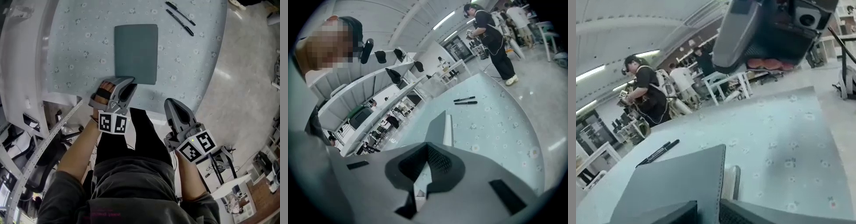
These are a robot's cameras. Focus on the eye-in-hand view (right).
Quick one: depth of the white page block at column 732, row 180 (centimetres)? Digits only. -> 13.8
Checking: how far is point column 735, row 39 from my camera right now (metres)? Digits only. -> 0.110
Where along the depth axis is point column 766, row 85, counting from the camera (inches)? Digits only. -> 120.9
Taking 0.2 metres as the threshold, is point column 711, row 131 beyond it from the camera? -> yes
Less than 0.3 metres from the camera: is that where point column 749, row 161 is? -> yes
